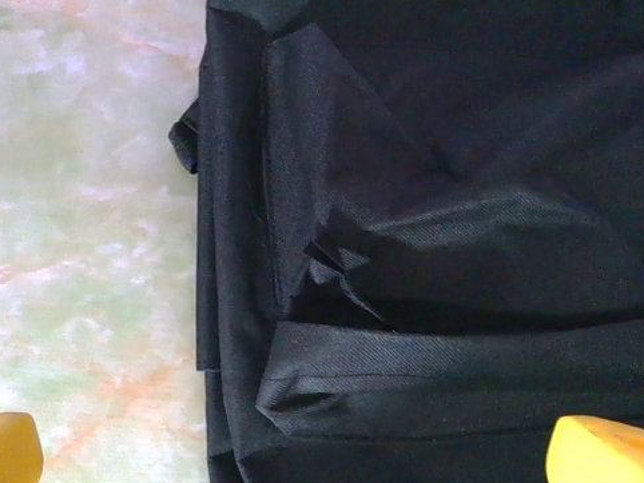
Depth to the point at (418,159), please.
Approx. 231 millimeters
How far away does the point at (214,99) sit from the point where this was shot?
Approx. 252 millimeters
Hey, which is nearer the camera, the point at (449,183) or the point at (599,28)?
The point at (449,183)
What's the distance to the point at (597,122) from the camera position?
Approx. 257 millimeters
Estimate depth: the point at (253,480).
Approx. 219 millimeters
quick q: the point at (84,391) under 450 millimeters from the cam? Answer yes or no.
Yes
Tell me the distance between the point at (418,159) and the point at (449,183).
Approx. 18 millimeters
